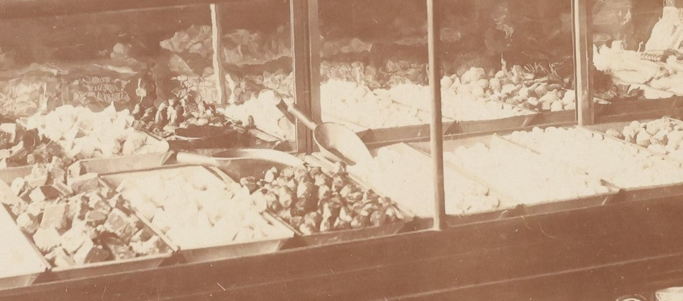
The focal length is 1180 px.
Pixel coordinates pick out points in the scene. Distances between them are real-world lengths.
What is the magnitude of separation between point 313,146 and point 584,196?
66cm

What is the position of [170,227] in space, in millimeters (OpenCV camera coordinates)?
(-282, 128, 1977)

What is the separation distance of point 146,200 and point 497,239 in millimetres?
633

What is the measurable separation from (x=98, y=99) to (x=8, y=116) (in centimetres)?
26

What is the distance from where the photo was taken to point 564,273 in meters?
2.02

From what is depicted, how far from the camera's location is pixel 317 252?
75.1 inches

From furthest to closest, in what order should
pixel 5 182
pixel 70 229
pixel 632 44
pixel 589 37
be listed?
pixel 632 44
pixel 589 37
pixel 5 182
pixel 70 229

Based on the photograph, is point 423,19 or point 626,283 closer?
point 626,283

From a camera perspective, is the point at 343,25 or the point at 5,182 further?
the point at 343,25

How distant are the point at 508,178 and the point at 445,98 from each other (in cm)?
64

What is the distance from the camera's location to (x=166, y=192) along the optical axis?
2.17m

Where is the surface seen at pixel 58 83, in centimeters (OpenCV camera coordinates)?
(-65, -15, 280)

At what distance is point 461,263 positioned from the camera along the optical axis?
1.97 meters

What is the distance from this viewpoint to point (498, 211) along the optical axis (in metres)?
2.01

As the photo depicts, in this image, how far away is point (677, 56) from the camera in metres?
3.12

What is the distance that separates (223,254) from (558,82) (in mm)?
1298

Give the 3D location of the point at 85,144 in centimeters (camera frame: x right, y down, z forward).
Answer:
(-52, -1, 245)

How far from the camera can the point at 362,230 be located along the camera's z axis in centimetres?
193

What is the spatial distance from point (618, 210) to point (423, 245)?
1.26 ft

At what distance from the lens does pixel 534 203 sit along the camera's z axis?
2.04 m

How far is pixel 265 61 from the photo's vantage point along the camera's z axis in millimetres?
2781

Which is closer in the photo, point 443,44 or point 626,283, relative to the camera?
point 626,283

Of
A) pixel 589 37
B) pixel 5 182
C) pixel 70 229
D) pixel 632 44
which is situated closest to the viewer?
pixel 70 229
